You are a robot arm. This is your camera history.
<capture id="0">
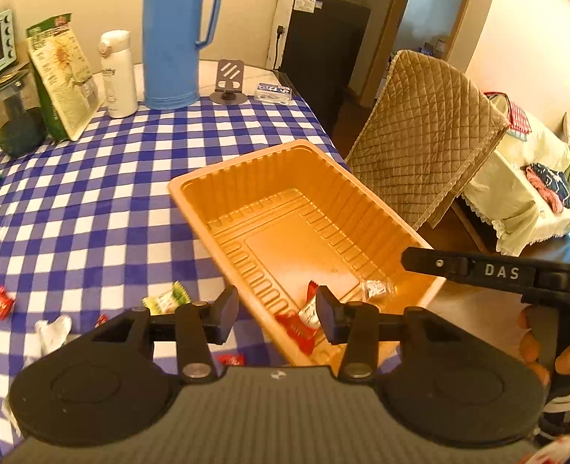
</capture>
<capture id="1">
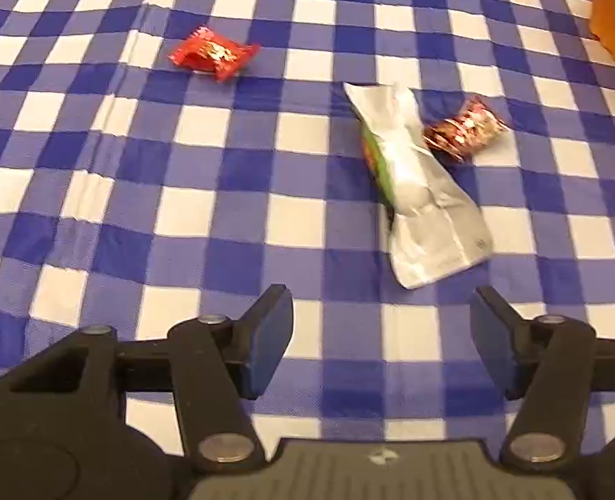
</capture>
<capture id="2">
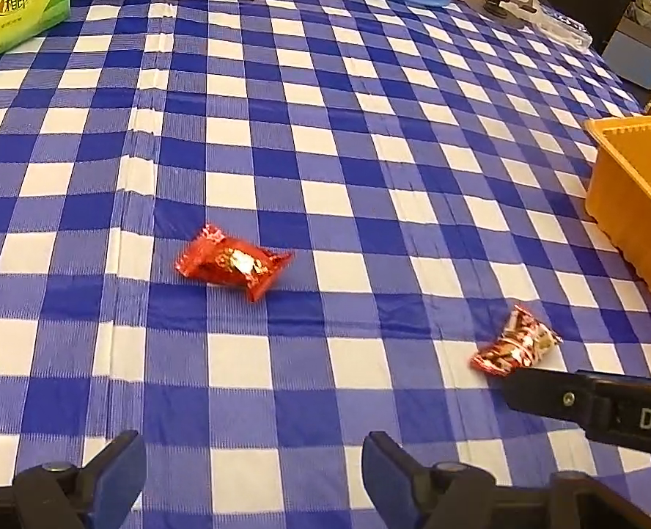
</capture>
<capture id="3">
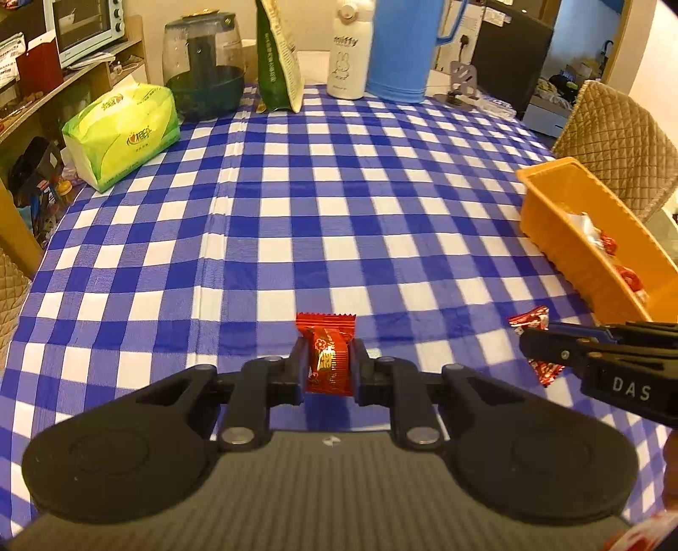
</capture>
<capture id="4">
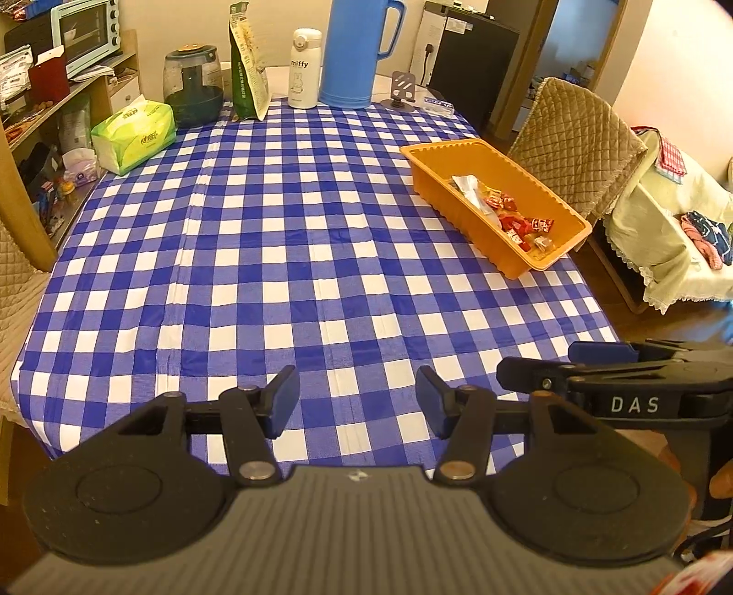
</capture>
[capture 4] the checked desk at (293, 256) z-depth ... 40.1 cm
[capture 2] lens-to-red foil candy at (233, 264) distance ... 25.3 cm
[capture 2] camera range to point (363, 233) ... 31.3 cm
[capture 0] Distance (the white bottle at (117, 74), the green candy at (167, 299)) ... 44.0 cm
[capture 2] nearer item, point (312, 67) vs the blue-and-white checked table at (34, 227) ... the blue-and-white checked table at (34, 227)
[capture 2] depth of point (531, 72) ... 55.8 cm
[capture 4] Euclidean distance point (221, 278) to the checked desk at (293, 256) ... 8.9 cm
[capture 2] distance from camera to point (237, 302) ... 25.9 cm
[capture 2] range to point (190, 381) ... 22.7 cm
